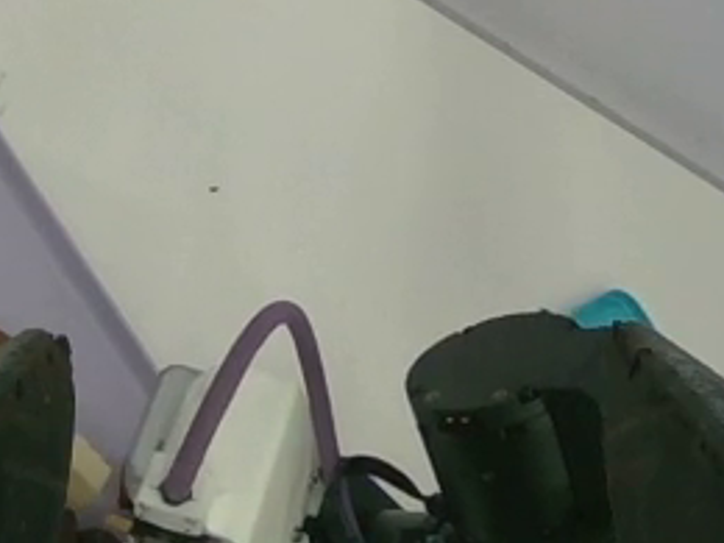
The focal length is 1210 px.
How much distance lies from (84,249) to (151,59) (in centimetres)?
13.3

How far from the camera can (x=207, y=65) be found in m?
0.69

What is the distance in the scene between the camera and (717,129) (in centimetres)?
97.2

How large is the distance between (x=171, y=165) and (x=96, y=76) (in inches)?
2.44

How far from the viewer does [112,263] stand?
59.1 cm

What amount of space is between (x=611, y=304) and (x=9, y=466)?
728 mm

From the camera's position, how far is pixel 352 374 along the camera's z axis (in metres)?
0.66

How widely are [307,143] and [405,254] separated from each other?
0.09 meters

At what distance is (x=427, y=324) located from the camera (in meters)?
0.71

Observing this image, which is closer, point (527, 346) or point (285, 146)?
point (527, 346)

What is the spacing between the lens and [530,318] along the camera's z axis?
0.36 meters

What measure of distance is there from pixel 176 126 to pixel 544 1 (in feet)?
1.12

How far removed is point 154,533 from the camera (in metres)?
0.36

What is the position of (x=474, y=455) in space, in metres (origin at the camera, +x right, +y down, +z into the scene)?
(0.032, 0.051, 0.343)

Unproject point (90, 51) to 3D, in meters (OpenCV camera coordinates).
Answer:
(-0.146, -0.118, 0.638)

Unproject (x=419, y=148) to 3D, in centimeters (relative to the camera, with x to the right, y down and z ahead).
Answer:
(3.6, -8.0, 77.5)

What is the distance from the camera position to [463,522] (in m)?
0.36

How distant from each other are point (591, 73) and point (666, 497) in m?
0.84

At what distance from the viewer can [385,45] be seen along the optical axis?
801 mm
